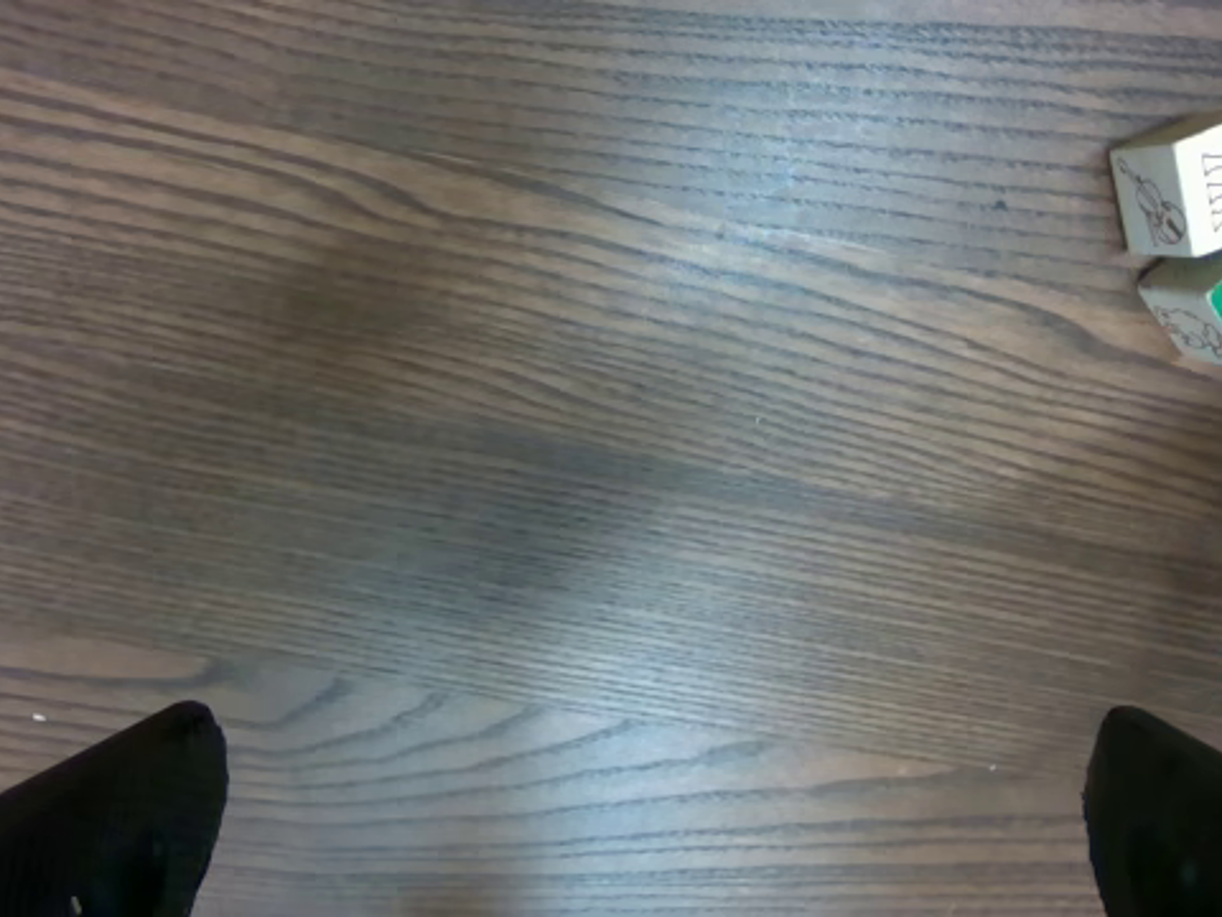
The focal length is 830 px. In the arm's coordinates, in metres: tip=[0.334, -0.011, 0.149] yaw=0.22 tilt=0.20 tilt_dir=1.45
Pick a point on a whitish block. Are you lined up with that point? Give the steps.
Whitish block: at (1205, 174)
Spot straight below the gripper: (605, 433)
Offset right in the picture ~ 0.151 m
Offset up in the picture ~ 0.075 m
Picture right, in the arm's axes = (cos(yaw), sin(yaw)) = (cos(0.22), sin(0.22)) = (0.976, 0.218)
Picture up, in the arm's axes = (-sin(yaw), cos(yaw)) = (-0.218, 0.976)
Move = offset right * picture right + offset up * picture up = 0.151 * (0.976, 0.218) + 0.075 * (-0.218, 0.976) = (0.131, 0.106) m
Target = tip + move = (0.334, -0.011) + (0.131, 0.106) = (0.465, 0.095) m
Distance to move = sqrt(0.131**2 + 0.106**2) = 0.169 m
Lined up (within 0.02 m)? 0.169 >= 0.02, so no
